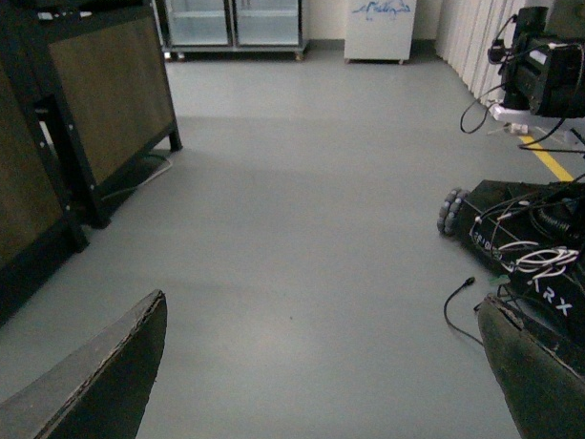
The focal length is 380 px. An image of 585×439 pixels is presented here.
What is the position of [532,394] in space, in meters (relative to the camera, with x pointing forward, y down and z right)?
(0.080, 0.037, 0.051)

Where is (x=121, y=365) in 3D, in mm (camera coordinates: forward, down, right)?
(76, 30, -34)

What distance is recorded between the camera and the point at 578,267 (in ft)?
2.41

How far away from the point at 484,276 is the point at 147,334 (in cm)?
104.2

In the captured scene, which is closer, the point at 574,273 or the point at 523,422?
the point at 523,422

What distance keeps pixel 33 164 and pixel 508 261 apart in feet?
4.00

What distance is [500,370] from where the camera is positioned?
0.09 metres

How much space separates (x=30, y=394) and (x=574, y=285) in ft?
2.94

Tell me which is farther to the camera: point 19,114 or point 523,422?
point 19,114

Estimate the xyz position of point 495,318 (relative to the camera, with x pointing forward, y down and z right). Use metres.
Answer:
(0.092, 0.024, 0.049)

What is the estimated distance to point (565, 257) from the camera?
76.8cm

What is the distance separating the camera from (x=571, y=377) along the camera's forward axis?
0.230ft

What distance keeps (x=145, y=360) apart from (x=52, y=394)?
2.3 cm

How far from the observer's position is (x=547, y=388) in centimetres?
7.6

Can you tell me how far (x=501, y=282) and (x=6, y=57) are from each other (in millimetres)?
1304

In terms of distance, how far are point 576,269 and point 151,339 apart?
88.4 cm

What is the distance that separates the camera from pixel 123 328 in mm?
80

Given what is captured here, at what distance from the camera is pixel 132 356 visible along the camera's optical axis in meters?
0.08

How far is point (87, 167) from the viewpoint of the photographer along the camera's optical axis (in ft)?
3.90

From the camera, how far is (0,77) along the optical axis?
0.90 meters
